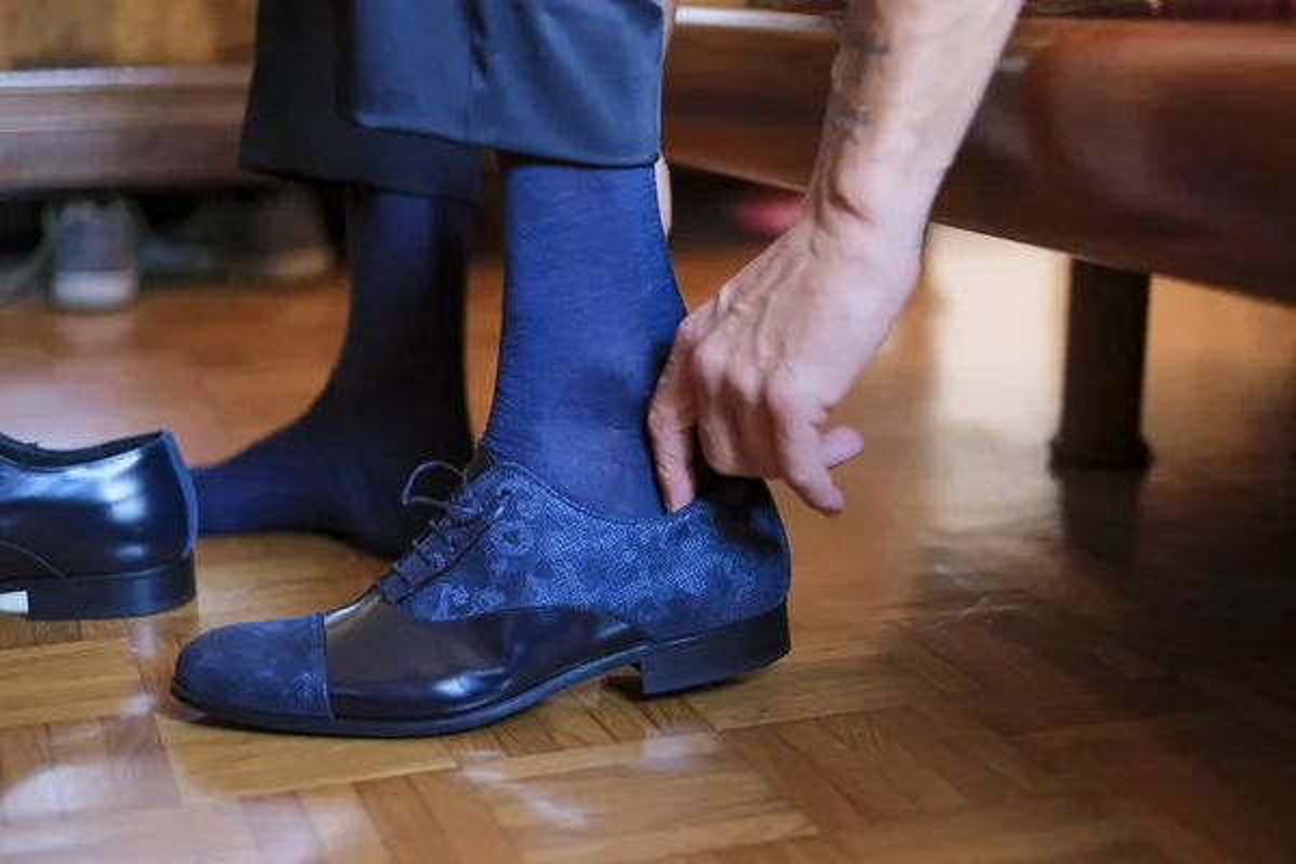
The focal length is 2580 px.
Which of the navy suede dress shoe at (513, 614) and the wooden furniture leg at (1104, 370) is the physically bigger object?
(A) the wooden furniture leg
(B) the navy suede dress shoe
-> B
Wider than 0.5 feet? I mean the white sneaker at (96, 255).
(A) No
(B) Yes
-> A
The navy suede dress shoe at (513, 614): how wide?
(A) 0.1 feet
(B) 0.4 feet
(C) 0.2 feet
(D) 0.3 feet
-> B
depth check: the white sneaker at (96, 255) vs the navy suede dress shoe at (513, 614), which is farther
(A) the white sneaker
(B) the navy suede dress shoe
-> A
